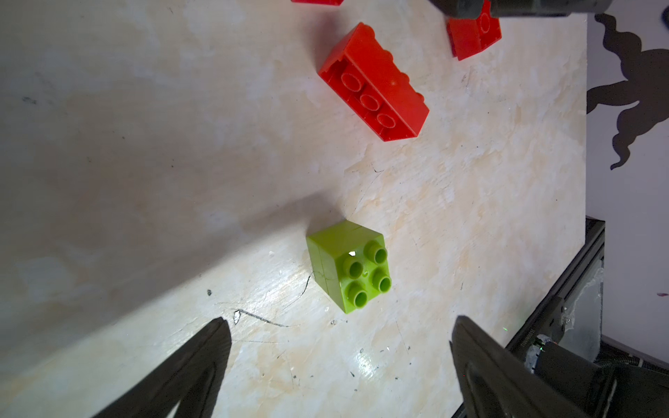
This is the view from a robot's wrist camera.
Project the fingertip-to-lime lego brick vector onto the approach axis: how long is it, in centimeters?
3.5 cm
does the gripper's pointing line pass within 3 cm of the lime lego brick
yes
